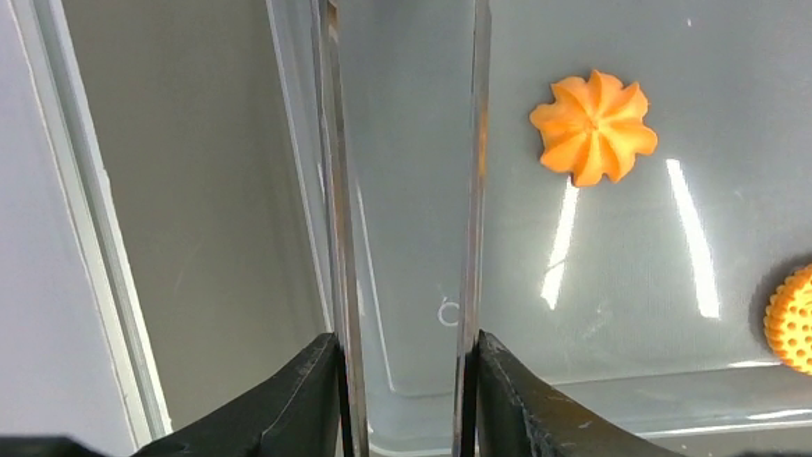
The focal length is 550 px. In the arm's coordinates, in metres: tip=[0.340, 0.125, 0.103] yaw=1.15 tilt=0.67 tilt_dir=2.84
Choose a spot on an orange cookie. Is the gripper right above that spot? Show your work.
Orange cookie: pixel (802, 321)
Where the gripper would land: (428, 281)
Error right in the picture ≈ 0.147 m
Error up in the picture ≈ -0.013 m
Picture right, in the arm's axes = (cos(yaw), sin(yaw)) = (cos(1.15), sin(1.15)) = (0.408, 0.913)
Picture up, in the arm's axes = (-sin(yaw), cos(yaw)) = (-0.913, 0.408)
Move = error right · picture right + error up · picture up = 0.147 · (0.408, 0.913) + (-0.013) · (-0.913, 0.408) = (0.072, 0.129) m
New position = tip + move = (0.340, 0.125) + (0.072, 0.129) = (0.412, 0.254) m
Distance to move = √(0.072² + 0.129²) = 0.148 m
Lined up (within 0.02 m)? 0.148 ≥ 0.02, so no
